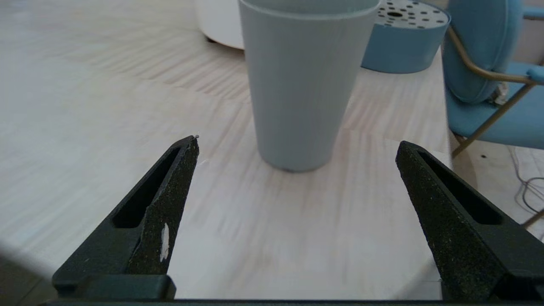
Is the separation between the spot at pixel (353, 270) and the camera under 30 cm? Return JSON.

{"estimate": true}

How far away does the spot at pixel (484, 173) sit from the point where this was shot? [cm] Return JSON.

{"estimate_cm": 120.4}

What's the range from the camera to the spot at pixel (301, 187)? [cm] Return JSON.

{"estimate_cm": 19.2}

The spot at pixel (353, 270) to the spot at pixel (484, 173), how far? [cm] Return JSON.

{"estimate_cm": 138.7}

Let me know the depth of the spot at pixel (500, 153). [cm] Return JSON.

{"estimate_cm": 129.7}

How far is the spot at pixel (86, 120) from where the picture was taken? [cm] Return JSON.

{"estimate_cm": 25.1}

